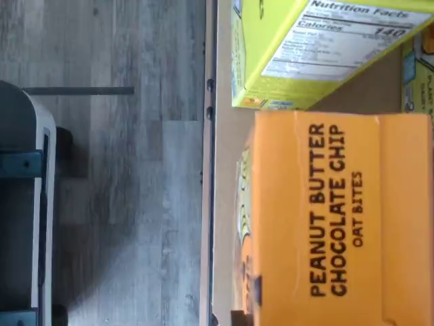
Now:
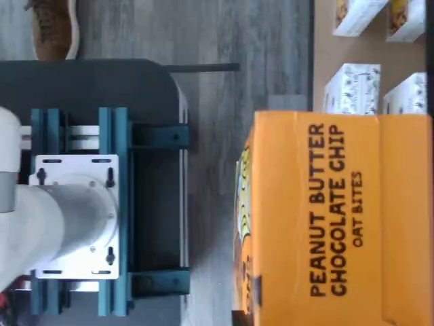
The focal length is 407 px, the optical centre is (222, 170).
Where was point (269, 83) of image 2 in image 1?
[164, 109]
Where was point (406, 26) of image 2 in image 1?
hidden
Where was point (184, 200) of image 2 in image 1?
[41, 232]
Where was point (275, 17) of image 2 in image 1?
[171, 44]
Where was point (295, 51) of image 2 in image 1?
[190, 78]
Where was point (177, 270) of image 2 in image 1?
[23, 311]
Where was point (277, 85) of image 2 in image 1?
[171, 110]
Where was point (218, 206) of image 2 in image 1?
[107, 236]
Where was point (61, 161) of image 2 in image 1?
out of view
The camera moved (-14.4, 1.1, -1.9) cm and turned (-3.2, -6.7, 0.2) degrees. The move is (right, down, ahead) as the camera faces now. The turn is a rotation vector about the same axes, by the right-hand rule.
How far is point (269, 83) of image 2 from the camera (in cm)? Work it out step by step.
In image 1: (164, 109)
Lens distortion: small
Corrected for the turn = (164, 109) rotated by (3.2, 6.7, -0.2) degrees = (211, 86)
Parallax in x = 211 - 269 = -58 px
Pixels from centre = 211 - 222 = -11 px
Depth = (focal length * move right - pixels from centre * move ahead) / parallax = (407 * (-14.4) - (-11) * (-1.9)) / (-58) = (-5860.8 - 20.9) / (-58) = -5881.7 / (-58) = 101.4 cm
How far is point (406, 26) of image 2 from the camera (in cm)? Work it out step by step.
In image 1: hidden, so can't triangulate
Estimated depth ≈ 88.3 cm
